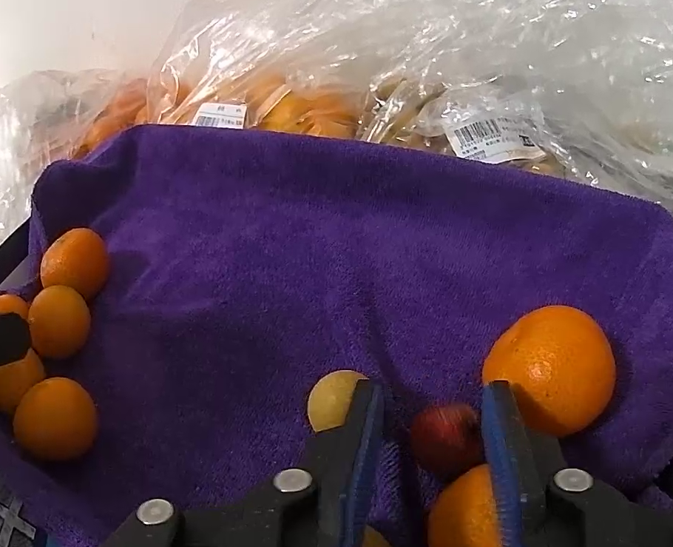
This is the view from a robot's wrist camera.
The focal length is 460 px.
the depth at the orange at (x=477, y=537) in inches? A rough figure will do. 4 in
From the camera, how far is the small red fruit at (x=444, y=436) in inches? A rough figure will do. 5 in
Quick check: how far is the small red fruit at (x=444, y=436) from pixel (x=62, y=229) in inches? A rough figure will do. 10 in
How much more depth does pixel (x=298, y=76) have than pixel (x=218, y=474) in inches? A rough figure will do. 6 in
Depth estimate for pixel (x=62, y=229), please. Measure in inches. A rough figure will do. 9 in
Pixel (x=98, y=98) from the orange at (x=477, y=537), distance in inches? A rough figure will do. 16 in
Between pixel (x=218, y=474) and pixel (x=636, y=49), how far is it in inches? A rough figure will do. 12 in
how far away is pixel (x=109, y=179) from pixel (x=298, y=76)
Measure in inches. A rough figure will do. 6 in
